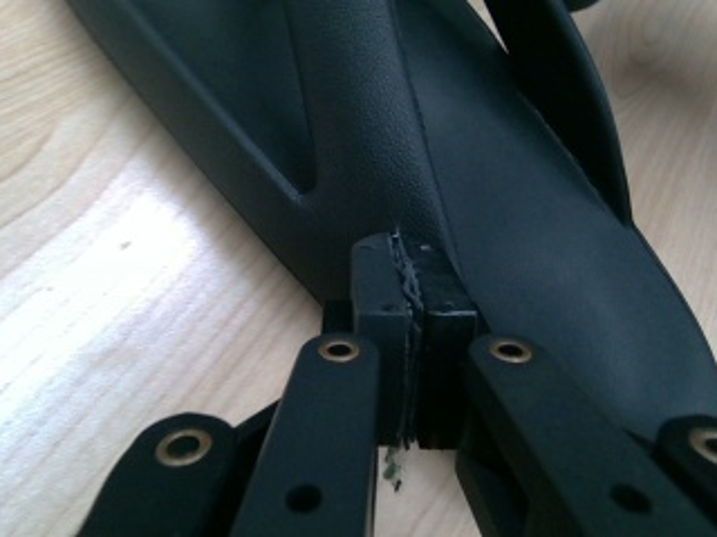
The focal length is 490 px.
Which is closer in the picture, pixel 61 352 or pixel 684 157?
pixel 61 352

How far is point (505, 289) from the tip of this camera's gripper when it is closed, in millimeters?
49

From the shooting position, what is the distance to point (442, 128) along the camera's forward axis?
0.541 feet

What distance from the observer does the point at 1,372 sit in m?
0.10

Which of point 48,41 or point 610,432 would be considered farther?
point 48,41

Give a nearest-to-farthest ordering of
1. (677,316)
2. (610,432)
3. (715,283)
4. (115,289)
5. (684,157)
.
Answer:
1. (610,432)
2. (115,289)
3. (677,316)
4. (715,283)
5. (684,157)

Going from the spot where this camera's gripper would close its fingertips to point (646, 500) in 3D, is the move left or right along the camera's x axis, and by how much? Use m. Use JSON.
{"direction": "right", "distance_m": 0.022}

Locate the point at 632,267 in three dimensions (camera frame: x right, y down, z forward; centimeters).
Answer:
(9.8, 0.0, 17.5)

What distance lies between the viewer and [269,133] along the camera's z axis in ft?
0.38

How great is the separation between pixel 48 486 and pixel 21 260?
0.168 feet

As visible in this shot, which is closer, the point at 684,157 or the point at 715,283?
the point at 715,283

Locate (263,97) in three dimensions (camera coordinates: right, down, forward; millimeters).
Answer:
(-25, -44, 125)

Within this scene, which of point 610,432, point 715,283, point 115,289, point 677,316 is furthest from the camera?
point 715,283

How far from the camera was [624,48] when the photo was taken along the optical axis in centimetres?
23.6

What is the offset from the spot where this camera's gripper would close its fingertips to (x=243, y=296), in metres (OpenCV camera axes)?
(-0.037, 0.005, 0.016)

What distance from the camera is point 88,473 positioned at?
0.336 feet

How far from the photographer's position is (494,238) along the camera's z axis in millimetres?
155

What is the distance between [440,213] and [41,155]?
0.10m

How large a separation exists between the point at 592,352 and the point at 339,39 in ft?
0.38

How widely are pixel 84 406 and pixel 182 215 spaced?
0.05m

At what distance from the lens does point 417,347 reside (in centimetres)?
7.9

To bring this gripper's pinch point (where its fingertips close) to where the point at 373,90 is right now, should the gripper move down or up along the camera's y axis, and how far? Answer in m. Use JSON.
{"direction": "up", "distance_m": 0.037}

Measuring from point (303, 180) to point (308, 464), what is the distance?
73 mm

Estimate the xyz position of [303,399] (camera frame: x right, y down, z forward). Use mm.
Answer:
(-7, 17, 62)

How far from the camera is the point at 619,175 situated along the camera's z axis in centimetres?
18.3

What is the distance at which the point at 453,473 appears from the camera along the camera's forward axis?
0.434 feet

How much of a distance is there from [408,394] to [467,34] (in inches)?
6.02
